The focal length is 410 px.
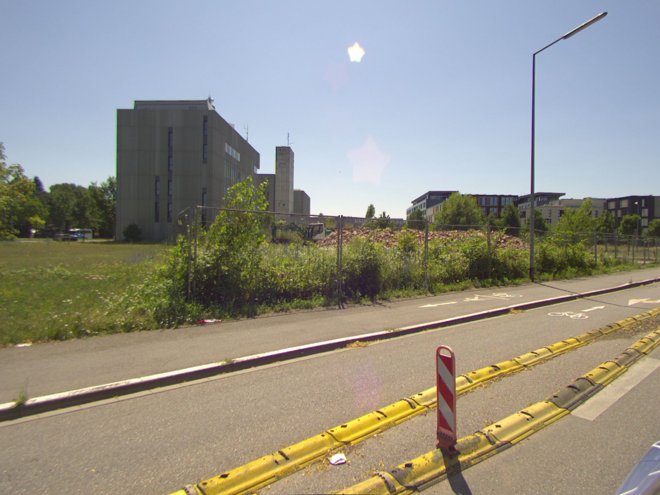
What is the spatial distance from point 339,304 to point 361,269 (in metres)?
1.54

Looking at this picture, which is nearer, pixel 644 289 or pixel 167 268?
pixel 167 268

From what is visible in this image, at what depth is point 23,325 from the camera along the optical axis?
593 centimetres

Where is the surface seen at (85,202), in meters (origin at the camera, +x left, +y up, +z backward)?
(44.95, 7.96, -76.02)

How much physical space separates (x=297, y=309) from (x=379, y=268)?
3.41 m

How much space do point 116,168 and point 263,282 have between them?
77.4m

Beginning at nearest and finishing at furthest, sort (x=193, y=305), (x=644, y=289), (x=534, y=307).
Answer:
(x=193, y=305) → (x=534, y=307) → (x=644, y=289)

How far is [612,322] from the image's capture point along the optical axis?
7.89 m

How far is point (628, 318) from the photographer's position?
26.0 ft

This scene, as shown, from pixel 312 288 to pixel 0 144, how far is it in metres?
9.53

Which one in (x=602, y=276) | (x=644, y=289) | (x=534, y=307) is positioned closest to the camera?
(x=534, y=307)

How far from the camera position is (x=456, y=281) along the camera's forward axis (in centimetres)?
1268

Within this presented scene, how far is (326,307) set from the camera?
8.67 metres

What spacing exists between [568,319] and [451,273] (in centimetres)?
481

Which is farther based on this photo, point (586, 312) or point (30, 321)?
point (586, 312)

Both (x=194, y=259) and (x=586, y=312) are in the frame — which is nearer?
(x=194, y=259)

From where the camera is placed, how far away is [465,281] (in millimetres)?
12421

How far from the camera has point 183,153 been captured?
244 feet

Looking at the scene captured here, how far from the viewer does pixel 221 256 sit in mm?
8522

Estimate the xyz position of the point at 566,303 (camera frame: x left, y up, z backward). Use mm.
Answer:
(-6162, -1406, -10572)

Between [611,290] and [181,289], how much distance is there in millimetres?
13885

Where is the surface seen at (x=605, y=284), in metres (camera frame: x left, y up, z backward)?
(-10.17, -1.31, -14.96)

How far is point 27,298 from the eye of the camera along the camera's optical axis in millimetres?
7932
